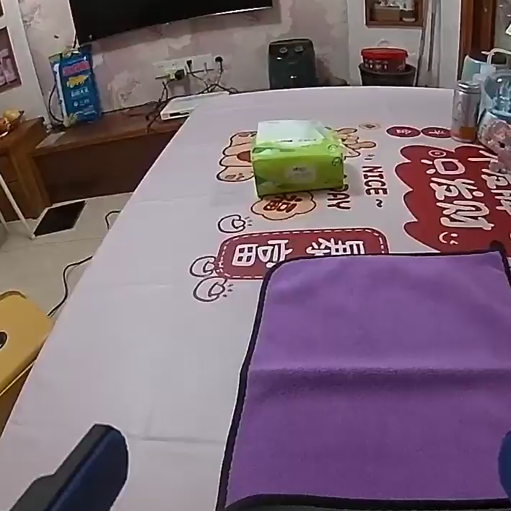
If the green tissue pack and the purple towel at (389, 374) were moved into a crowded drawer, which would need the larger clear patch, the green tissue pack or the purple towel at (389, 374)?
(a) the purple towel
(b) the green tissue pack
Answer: (a) the purple towel
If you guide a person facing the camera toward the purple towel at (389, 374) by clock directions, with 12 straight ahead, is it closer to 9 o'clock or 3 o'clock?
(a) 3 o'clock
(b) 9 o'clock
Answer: (b) 9 o'clock
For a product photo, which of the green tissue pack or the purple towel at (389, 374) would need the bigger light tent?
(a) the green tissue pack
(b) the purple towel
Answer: (b) the purple towel
